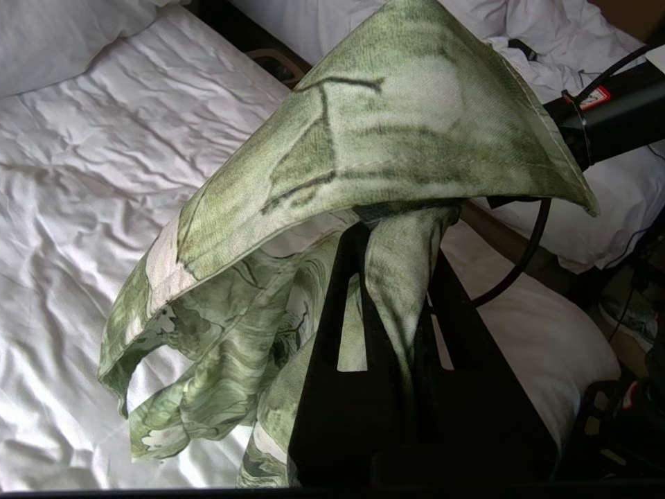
Distance from the spot at pixel column 176, row 116 to the white bed sheet at pixel column 26, row 208? Answer in millimeters. -> Around 312 mm.
Quick check: how far is the spot at pixel column 525, row 46 from the spot at pixel column 652, row 309? Answer in millimeters. -> Around 949 mm.
Check: the spot at pixel column 652, row 309 nearer than 4000 mm to camera? -> Yep.
How far is the spot at pixel column 142, row 192 to the spot at pixel column 143, row 112? Answer in millimeters. -> Around 209 mm.
